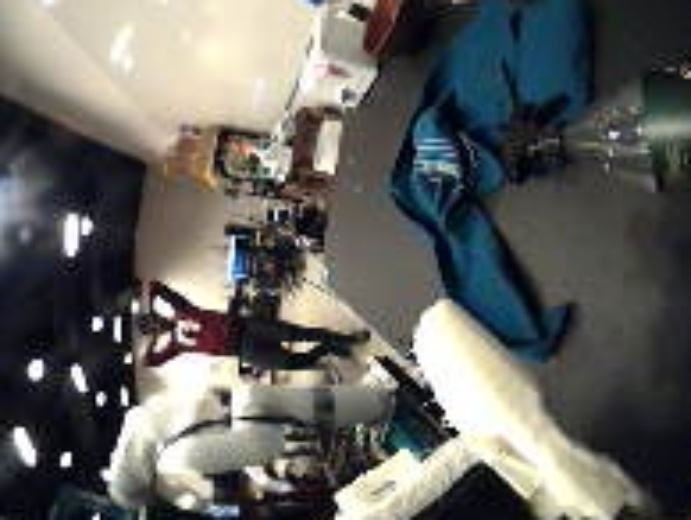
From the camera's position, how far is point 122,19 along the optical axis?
0.631m

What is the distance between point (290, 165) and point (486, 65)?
129.0 cm

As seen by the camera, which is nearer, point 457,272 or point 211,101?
point 457,272

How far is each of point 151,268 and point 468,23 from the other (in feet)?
18.554

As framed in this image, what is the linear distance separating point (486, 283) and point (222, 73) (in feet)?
5.121

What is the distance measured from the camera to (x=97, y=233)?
323.0cm

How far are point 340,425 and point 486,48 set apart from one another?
0.729m

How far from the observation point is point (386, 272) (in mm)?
516

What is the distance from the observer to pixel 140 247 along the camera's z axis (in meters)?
4.308

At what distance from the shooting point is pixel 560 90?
181 millimetres

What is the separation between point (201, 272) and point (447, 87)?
512.8cm

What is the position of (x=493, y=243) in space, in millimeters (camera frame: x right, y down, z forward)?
(162, -13, 278)

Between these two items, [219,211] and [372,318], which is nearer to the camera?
[372,318]

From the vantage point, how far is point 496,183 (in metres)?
0.275

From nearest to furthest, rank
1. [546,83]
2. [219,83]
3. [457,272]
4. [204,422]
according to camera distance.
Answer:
1. [546,83]
2. [457,272]
3. [204,422]
4. [219,83]

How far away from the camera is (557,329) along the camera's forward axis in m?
0.195

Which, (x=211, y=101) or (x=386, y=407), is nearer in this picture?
(x=386, y=407)

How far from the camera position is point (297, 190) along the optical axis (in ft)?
5.230

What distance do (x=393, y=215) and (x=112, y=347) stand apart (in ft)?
18.911

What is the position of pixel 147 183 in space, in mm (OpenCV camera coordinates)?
(-3649, -1290, 4120)

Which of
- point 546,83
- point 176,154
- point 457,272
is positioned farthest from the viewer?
point 176,154

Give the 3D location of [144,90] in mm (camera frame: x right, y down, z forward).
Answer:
(-1385, -1103, 1322)

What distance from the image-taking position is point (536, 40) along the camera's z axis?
0.196 m
